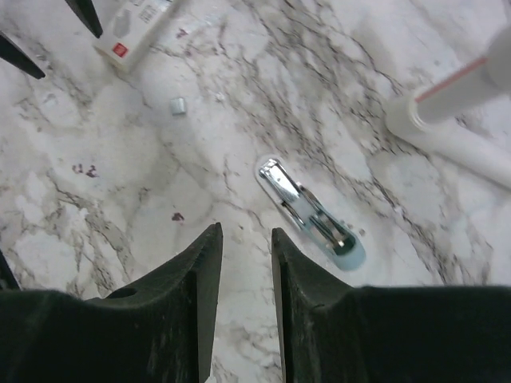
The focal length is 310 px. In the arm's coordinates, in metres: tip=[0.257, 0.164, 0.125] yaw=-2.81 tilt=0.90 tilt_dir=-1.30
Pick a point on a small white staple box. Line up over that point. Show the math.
Small white staple box: at (126, 37)
Going straight down, the gripper lands at: (242, 220)
Gap right in the picture ≈ -0.085 m
Gap up in the picture ≈ 0.140 m
Picture right, in the arm's axes = (cos(yaw), sin(yaw)) = (cos(-2.81), sin(-2.81)) = (-0.946, -0.326)
Picture up, in the arm's axes = (-sin(yaw), cos(yaw)) = (0.326, -0.946)
Move = gap right × picture right + gap up × picture up = -0.085 × (-0.946, -0.326) + 0.140 × (0.326, -0.946) = (0.126, -0.105) m
Goal = tip + move = (0.257, 0.164) + (0.126, -0.105) = (0.383, 0.059) m
Length of the move = √(0.126² + (-0.105)²) = 0.164 m
Lined up to begin with (within 0.02 m)? 0.164 ≥ 0.02, so no
